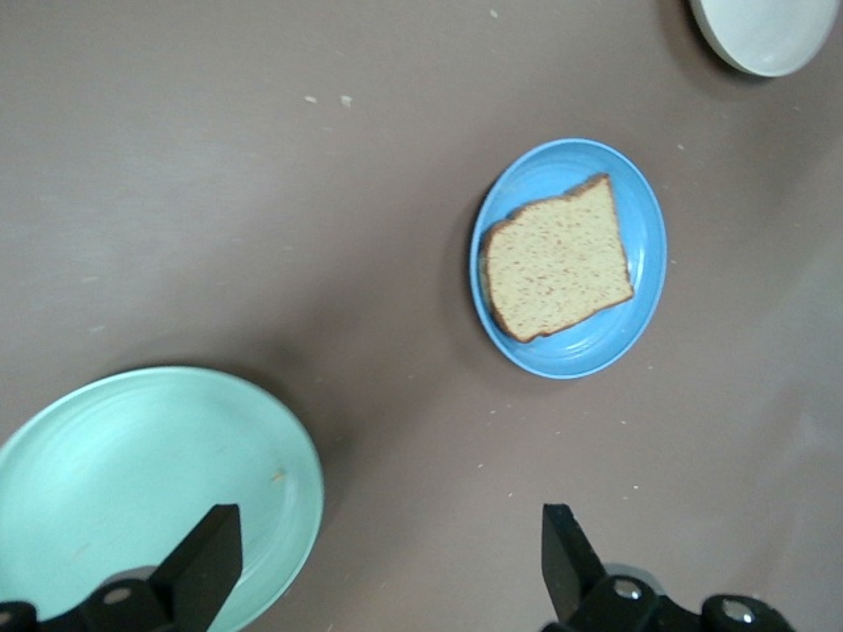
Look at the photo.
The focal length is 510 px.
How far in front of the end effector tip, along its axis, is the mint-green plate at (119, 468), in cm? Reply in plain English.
In the gripper's forward direction, the gap from the tips to the mint-green plate at (119, 468) measures 16.3 centimeters.
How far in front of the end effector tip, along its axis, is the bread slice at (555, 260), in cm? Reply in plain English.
In the gripper's forward direction, the gap from the tips to the bread slice at (555, 260) measures 26.4 centimeters.
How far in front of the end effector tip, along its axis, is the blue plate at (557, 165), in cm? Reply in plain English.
In the gripper's forward direction, the gap from the tips to the blue plate at (557, 165) measures 28.2 centimeters.
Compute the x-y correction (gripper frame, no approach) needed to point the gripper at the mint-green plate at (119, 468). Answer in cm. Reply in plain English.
To center the mint-green plate at (119, 468) on the tool axis, the gripper moves 19.0 centimeters to the left and 4.8 centimeters down.
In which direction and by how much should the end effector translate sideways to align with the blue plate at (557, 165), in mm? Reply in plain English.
The side offset from the fingertips to the blue plate at (557, 165) works out to 121 millimeters to the right.
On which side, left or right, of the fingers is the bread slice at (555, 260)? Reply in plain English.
With respect to the fingers, the bread slice at (555, 260) is located on the right.
